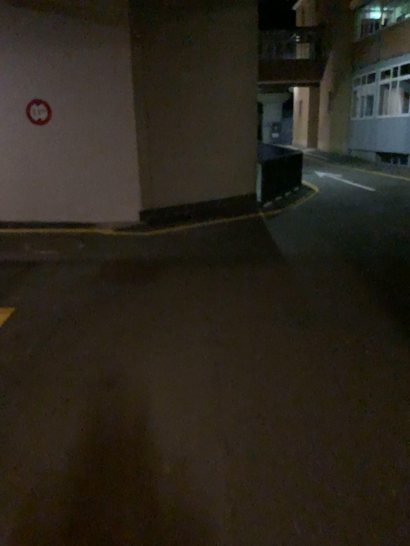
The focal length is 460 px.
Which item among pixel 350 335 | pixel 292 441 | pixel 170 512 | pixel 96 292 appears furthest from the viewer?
pixel 96 292

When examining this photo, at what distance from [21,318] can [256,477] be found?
258 cm

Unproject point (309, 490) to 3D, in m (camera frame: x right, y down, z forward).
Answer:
(0.45, 0.96, 1.97)

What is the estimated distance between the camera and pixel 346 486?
6.51ft

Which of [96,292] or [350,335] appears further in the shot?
[96,292]

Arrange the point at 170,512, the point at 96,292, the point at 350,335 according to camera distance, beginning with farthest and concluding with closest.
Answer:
the point at 96,292
the point at 350,335
the point at 170,512

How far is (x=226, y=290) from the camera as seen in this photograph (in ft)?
14.8

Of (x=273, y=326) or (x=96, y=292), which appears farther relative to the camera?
(x=96, y=292)

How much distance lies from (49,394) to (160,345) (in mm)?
890

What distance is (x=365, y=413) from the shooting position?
2477 millimetres

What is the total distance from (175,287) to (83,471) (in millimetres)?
2604

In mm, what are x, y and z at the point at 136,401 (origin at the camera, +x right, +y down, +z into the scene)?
(-387, 770, 2639)

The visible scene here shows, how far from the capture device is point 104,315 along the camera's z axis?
390cm

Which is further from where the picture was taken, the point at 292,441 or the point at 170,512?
the point at 292,441

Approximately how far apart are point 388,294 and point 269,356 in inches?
66.7

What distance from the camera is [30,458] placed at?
219 centimetres

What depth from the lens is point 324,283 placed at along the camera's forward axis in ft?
15.0

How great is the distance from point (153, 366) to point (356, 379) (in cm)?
129

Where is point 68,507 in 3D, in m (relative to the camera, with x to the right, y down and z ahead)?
(-0.56, 0.99, 1.89)

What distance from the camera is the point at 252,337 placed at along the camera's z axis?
3.46 metres

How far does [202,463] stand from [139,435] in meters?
0.38

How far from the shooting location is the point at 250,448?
2.24m

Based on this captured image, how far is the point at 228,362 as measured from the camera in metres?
3.08
